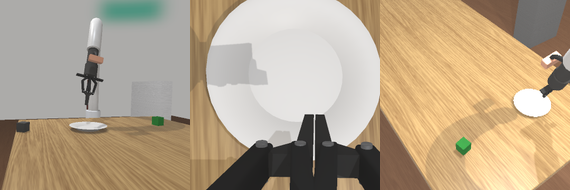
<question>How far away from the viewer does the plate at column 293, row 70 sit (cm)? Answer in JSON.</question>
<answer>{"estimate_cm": 26.0}</answer>
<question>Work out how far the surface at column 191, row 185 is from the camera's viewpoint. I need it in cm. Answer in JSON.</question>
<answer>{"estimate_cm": 24.4}</answer>
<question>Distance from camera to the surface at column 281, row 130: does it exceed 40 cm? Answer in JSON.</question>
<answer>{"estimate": false}</answer>
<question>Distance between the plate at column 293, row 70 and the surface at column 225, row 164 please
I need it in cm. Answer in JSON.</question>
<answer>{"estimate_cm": 9.2}</answer>
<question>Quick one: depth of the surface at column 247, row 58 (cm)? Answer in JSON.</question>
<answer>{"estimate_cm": 25.6}</answer>
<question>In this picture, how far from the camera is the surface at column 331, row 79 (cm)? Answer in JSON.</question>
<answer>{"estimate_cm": 26.2}</answer>
